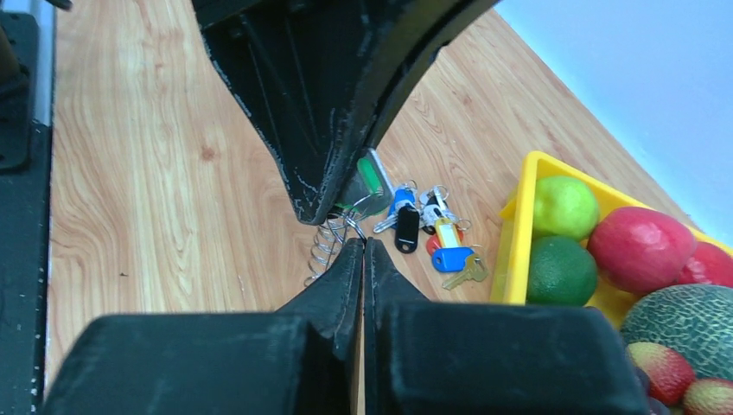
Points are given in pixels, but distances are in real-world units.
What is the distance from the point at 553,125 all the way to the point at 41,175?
1.952 feet

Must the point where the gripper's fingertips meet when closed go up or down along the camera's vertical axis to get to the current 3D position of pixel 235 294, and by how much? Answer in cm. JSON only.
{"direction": "down", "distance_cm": 4.8}

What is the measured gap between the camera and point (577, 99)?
2.015 ft

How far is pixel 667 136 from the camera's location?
1.755 ft

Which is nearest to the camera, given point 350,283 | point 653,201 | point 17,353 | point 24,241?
point 350,283

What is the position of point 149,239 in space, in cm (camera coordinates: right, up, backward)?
(-16.1, -2.5, -27.8)

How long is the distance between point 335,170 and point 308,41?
0.042m

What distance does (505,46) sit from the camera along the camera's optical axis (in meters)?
0.656

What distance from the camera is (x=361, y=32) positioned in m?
0.086

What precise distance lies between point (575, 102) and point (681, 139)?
15.3 cm

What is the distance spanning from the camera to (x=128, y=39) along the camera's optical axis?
0.394 metres

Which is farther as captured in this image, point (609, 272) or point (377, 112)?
point (609, 272)

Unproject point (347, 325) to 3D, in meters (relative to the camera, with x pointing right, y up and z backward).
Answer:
(-0.003, -0.023, -0.071)

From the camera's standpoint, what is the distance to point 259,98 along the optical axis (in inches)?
5.15

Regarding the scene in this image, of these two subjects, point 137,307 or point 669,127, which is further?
point 669,127

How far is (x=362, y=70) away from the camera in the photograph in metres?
0.092

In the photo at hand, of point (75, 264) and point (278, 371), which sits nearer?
point (278, 371)

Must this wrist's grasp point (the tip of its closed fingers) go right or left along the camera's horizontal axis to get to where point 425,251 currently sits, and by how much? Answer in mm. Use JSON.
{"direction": "right", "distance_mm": 64}

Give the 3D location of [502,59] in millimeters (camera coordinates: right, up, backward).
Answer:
(236, 247, -623)

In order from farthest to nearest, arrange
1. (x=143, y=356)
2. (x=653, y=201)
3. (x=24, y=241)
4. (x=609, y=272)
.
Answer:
(x=653, y=201) > (x=609, y=272) > (x=24, y=241) > (x=143, y=356)

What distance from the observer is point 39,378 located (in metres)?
0.213

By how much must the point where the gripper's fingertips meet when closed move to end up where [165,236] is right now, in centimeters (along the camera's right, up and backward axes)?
(-14.5, -0.6, -13.4)

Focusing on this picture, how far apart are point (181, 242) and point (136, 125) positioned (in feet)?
0.427

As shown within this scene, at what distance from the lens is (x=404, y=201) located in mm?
364

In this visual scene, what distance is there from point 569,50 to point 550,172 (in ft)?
1.287

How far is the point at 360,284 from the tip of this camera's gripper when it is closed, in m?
0.049

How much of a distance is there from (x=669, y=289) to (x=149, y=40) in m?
0.551
